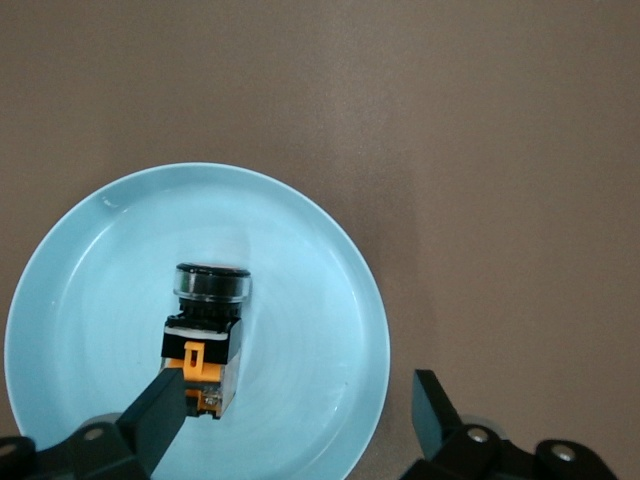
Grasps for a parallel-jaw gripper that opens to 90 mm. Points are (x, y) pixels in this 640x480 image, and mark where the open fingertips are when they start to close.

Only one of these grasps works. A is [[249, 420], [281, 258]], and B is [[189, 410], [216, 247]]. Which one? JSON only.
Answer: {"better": "B", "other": "slips"}

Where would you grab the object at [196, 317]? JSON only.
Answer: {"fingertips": [[159, 322], [263, 339]]}

